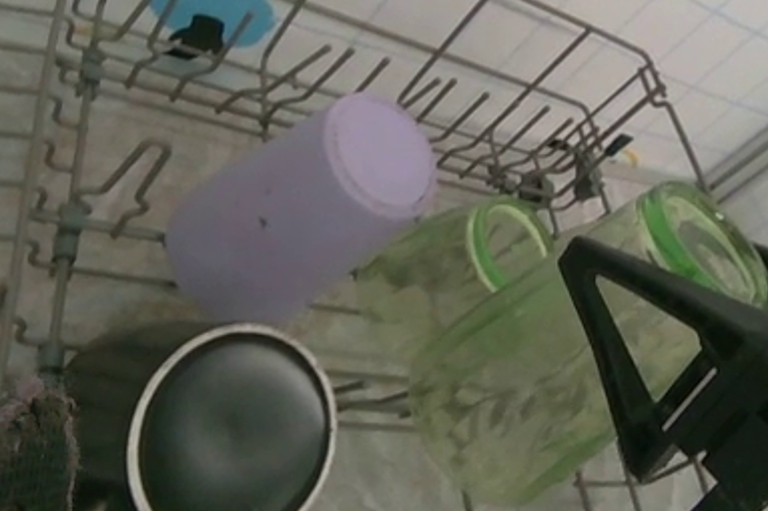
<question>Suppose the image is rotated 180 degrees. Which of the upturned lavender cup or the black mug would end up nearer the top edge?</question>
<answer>the black mug</answer>
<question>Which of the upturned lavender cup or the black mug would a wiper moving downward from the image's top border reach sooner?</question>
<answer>the upturned lavender cup</answer>
